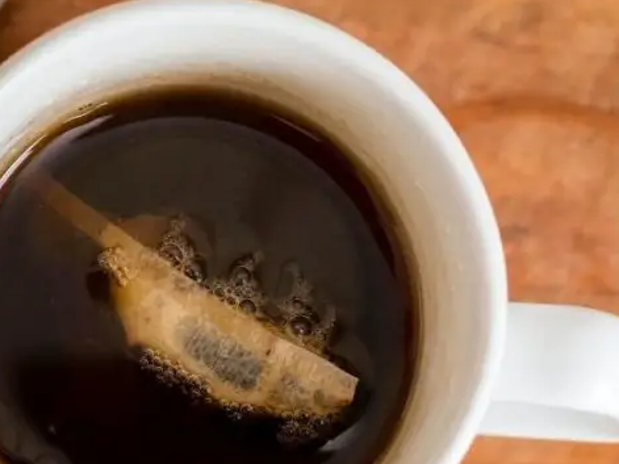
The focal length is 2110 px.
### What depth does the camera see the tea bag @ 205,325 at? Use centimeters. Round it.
32 cm

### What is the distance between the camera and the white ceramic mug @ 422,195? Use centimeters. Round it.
30 cm

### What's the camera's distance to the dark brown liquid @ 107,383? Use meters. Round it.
0.33 m

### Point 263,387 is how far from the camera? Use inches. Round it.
13 in

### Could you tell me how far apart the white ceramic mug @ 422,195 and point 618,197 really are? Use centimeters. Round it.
6 cm

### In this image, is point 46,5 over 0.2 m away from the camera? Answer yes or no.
yes

